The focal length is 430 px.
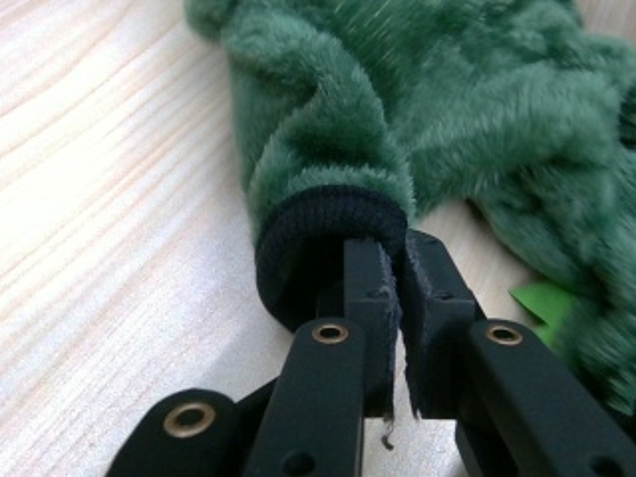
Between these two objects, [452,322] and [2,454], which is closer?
[452,322]

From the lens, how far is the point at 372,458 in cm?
11.0

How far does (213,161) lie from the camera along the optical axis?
15.2cm

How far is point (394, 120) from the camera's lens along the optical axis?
0.412ft

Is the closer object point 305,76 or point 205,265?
point 305,76

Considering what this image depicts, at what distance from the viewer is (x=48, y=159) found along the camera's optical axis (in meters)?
0.149

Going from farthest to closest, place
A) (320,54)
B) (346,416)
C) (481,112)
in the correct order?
(481,112)
(320,54)
(346,416)

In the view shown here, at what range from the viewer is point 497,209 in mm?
126

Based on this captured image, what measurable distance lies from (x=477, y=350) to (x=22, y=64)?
0.615 feet

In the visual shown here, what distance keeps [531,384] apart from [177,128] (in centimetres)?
14.1

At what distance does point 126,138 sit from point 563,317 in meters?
0.150

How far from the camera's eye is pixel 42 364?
0.393ft

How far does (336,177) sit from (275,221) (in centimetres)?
1.6

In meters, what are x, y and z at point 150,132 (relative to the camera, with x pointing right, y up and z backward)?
(-0.059, 0.037, -0.156)

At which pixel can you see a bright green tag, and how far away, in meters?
[541,299], 0.117 meters

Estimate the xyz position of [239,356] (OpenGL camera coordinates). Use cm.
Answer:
(-2.2, -3.3, -12.2)

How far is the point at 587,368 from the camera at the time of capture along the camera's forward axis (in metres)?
0.099

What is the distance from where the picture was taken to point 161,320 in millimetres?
126
